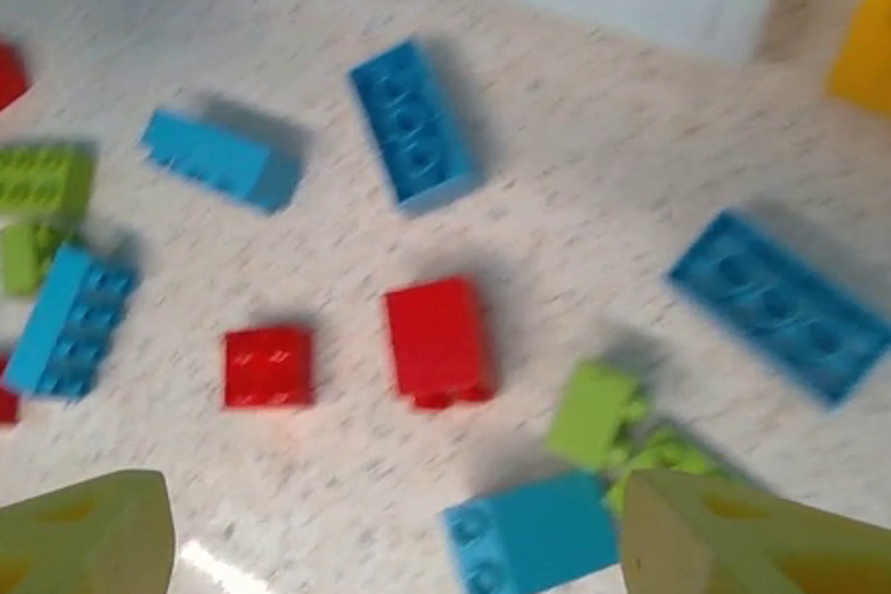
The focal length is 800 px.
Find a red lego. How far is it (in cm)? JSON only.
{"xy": [438, 339], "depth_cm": 27.4}
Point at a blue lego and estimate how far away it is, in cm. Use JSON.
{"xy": [533, 538], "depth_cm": 24.9}
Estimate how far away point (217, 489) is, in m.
0.322
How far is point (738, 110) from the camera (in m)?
0.289
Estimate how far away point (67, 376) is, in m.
0.339
